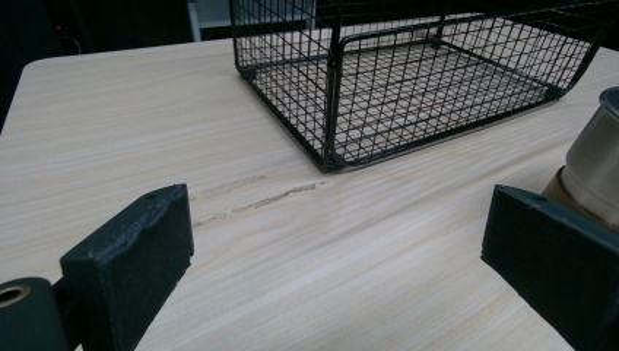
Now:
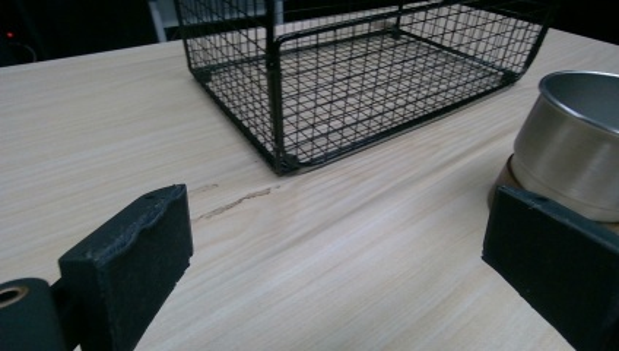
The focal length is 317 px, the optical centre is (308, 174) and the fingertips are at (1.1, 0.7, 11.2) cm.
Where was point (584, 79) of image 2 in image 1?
out of view
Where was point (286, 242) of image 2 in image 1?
[332, 235]
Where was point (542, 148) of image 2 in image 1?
[599, 160]
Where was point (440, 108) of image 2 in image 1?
[483, 119]
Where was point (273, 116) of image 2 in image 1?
[328, 113]
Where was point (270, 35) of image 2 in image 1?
[336, 36]
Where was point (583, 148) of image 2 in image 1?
out of view
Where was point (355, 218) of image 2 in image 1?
[399, 218]
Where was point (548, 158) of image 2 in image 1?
[605, 171]
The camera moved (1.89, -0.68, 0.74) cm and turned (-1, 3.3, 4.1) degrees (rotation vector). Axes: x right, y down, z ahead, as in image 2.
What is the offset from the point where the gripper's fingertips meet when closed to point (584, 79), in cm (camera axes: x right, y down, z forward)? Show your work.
Match in image 1: out of view, so can't triangulate
Estimated depth ≈ 18.3 cm
Right of the camera ≈ 16.1 cm
Down from the camera ≈ -5.6 cm
From the fingertips = (right, down, depth) − fingertips = (16.1, -5.6, 18.3) − (1.1, 0.7, 11.2) = (15.0, -6.3, 7.1) cm
Between the fingers? no
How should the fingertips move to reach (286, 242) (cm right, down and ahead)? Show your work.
Match in image 1: (332, 235)
Lens distortion: small
With the camera's turn undone = (332, 235) rotated by (1, -3.3, -4.1) degrees = (318, 228)
Shift in x = 318 − 286 = 32 px
Pixels from centre = 318 − 308 = 10 px
Depth = (focal length × move right − pixels from centre × move ahead) ÷ shift = (317 × 1.89 − 10 × 0.74) ÷ 32 = (599.13 − 7.4) ÷ 32 = 591.73 ÷ 32 = 18.5 cm
Right of the camera = (x − centre x) × depth ÷ focal length = (286 − 308) × 18.5 ÷ 317 = -1.3 cm
Down from the camera = (y − centre y) × depth ÷ focal length = (242 − 174) × 18.5 ÷ 317 = 4.0 cm
From the fingertips = (right, down, depth) − fingertips = (-1.3, 4.0, 18.5) − (1.1, 0.7, 11.2) = (-2.4, 3.3, 7.3) cm
Between the fingers? no
